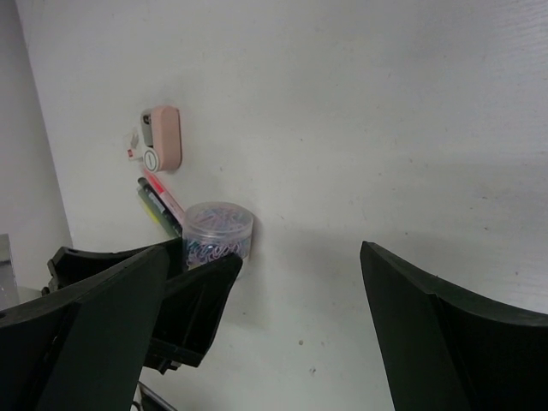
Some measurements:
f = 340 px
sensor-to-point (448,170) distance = 19.2 cm
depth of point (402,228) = 21.7 cm
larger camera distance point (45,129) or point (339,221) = Point (45,129)
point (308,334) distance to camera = 29.2 cm
